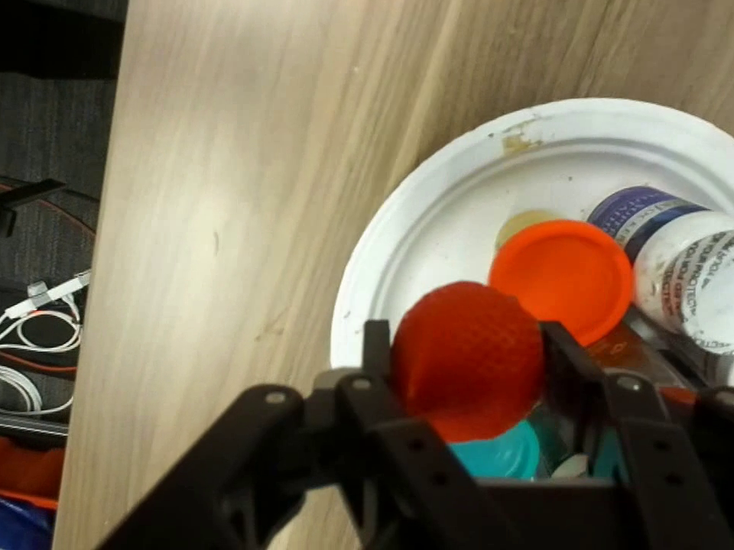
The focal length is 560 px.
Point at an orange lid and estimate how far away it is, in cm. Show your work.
Location: (562, 279)
Opposite edges: (509, 238), (628, 309)
Apparent size = sqrt((628 - 509)^2 + (309 - 238)^2) = 139 px
Real size ≈ 5.1 cm
Depth = focal length * real size / apparent size = 560 * 5.1 / 139 = 20.5 cm
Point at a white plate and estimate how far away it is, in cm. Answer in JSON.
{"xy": [429, 237], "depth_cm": 25.5}
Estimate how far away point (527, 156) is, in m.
0.23
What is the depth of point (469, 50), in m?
0.23
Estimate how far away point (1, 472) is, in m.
1.30
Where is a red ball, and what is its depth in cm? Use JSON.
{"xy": [463, 375], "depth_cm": 14.5}
